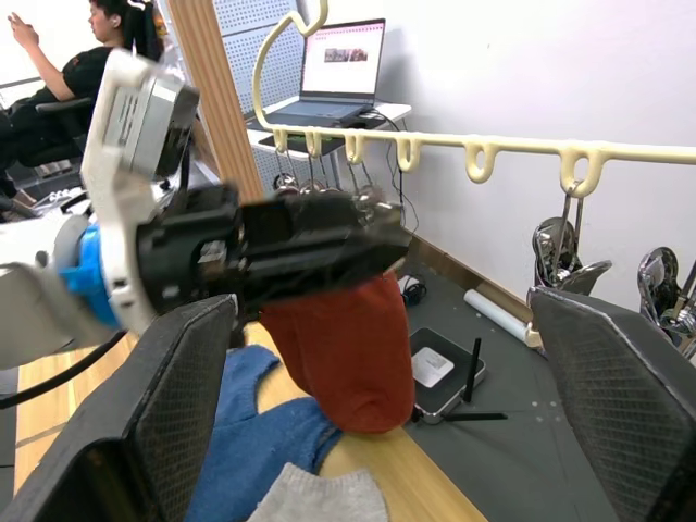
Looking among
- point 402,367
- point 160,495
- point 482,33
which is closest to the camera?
point 160,495

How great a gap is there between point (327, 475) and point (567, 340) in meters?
0.30

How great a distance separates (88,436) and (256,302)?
0.11 m

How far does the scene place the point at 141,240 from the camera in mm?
164

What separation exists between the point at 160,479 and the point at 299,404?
0.34m

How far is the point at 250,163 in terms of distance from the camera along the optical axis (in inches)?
21.51

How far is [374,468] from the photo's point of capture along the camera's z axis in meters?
0.34

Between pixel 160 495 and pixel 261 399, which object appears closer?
pixel 160 495

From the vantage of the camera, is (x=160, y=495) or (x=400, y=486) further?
(x=400, y=486)

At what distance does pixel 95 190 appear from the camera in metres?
0.15

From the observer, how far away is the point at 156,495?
0.06 metres

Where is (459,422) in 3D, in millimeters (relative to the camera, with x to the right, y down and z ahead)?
(271, 405, 1055)

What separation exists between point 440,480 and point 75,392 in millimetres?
385

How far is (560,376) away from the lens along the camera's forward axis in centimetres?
9.2

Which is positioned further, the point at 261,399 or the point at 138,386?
the point at 261,399

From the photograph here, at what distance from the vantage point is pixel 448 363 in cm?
111.6

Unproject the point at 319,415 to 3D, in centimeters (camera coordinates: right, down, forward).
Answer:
(-2.7, 13.6, 37.1)

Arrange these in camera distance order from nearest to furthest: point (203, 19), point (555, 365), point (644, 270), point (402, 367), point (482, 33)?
1. point (555, 365)
2. point (644, 270)
3. point (402, 367)
4. point (203, 19)
5. point (482, 33)

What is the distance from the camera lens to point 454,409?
3.505ft

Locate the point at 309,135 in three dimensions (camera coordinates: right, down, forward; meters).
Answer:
(-0.020, -0.062, 0.214)

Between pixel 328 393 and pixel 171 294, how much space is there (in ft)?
0.62

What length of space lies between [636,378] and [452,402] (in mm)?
1049

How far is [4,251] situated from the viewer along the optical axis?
16.6 cm
